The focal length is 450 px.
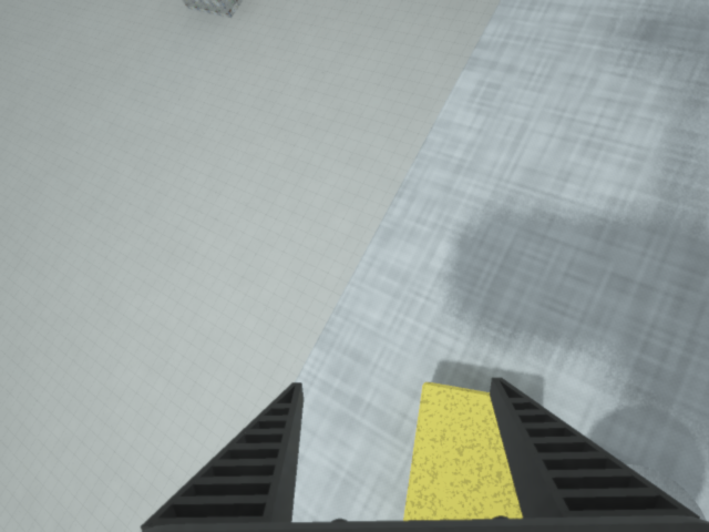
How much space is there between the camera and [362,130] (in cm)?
132.4

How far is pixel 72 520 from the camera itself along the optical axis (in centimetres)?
120.7

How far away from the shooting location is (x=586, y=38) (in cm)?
34.5

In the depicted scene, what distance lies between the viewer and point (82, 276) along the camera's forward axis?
1.48m

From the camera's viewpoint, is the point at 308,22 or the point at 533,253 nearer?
the point at 533,253

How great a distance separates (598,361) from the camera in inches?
10.79

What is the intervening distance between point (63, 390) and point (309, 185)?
96.4cm

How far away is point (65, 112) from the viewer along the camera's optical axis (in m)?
1.78

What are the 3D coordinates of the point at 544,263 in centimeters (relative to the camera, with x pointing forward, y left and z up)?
(30.2, -12.8, 0.2)

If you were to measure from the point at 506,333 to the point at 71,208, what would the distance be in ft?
5.65

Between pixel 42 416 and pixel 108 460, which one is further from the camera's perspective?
pixel 42 416

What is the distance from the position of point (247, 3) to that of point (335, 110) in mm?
655

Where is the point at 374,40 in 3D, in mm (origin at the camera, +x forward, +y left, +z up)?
(1418, -65, 712)

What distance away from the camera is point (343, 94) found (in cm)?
138.7

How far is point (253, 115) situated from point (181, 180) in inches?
12.51

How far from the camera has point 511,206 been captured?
321 millimetres

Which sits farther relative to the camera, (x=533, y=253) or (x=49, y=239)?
(x=49, y=239)
